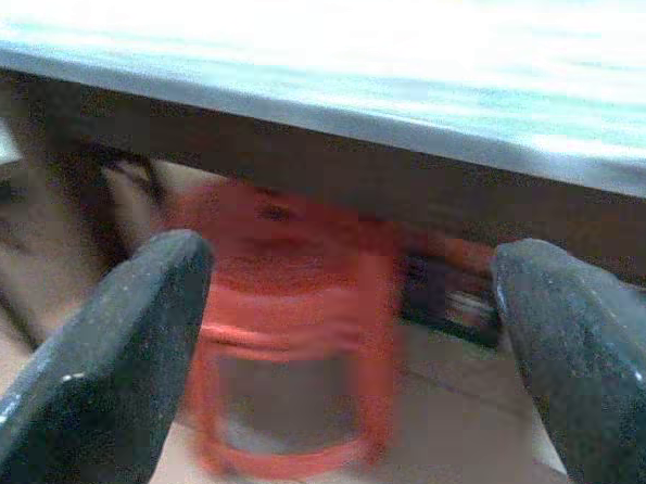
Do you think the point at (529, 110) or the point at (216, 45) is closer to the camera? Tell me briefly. The point at (529, 110), it seems.
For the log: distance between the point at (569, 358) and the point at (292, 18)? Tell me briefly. 32.8 centimetres
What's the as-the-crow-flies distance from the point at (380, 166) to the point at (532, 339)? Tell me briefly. 18.2 centimetres or so.
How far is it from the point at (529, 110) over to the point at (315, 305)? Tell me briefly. Around 31.3 centimetres.
